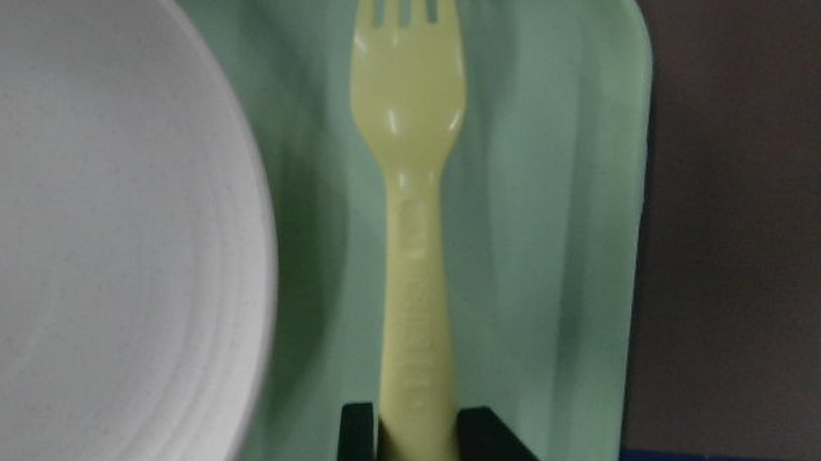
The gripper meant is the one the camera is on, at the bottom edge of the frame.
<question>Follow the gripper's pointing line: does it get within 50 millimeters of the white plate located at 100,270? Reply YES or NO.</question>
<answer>NO.</answer>
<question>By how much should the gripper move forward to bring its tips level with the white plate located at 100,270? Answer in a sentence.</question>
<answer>Along the tool axis, the white plate located at 100,270 sits beyond the tool tip by 2 centimeters.</answer>
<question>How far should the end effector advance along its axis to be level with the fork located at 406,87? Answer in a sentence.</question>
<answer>Moving straight along its axis, the tool tip reaches the level of the fork located at 406,87 after 2 centimeters.</answer>
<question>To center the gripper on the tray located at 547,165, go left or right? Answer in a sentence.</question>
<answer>Relative to my fingers, the tray located at 547,165 is on my right.</answer>
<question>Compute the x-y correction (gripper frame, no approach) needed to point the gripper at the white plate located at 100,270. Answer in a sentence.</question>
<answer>The in-plane displacement from the gripper axis to the white plate located at 100,270 amounts to 9 centimeters left and 4 centimeters up.</answer>
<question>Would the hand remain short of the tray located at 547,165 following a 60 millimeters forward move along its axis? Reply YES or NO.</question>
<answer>NO.</answer>
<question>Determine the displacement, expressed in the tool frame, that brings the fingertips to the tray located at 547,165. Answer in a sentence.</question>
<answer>Measured from the fingertips in the gripper frame, the tray located at 547,165 lies 4 centimeters right, 7 centimeters up and 3 centimeters forward.</answer>
